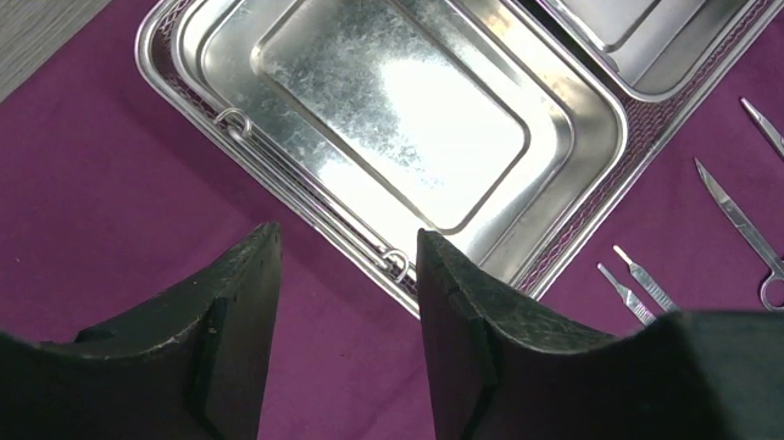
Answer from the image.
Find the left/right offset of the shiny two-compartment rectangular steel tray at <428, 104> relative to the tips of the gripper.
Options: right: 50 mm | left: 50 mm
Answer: right: 50 mm
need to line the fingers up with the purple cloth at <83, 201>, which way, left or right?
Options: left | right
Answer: left
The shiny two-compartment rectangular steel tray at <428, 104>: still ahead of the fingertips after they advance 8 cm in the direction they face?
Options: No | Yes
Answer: Yes
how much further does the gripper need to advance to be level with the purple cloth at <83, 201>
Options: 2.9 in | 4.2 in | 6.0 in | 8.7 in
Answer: 4.2 in
